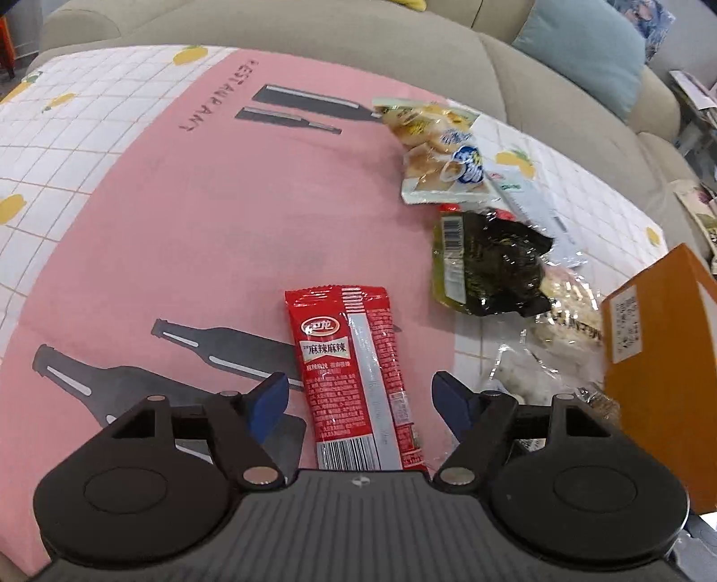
**depth of pixel (x=427, y=234)
Tell me briefly.**
Around 25.1 centimeters.

**How far off is the flat red foil snack packet at (x=353, y=381) from pixel (x=346, y=270)? Tell me briefly.**
They're about 7.7 centimeters apart.

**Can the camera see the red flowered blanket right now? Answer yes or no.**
no

**depth from camera for pixel (x=251, y=386)
Tell me briefly.**
I'd say 17.1 centimeters.

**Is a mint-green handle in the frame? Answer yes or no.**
no

